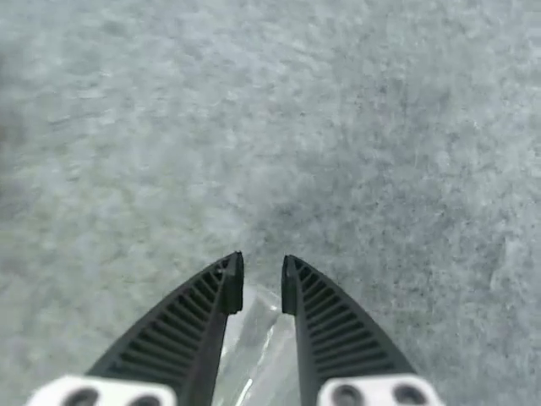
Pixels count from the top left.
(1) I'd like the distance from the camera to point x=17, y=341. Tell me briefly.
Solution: 16.8 cm from the camera.
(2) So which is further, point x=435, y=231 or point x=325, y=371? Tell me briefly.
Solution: Point x=435, y=231, it's more distant.
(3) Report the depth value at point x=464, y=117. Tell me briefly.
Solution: Around 20.9 cm.
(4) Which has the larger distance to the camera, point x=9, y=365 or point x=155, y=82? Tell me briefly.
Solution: Farther: point x=155, y=82
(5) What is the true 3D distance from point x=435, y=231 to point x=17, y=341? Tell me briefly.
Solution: roughly 20.2 cm
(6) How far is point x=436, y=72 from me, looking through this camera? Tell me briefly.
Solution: The depth is 21.6 cm.
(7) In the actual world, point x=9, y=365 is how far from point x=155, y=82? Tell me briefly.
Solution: It comes to 15.1 cm.
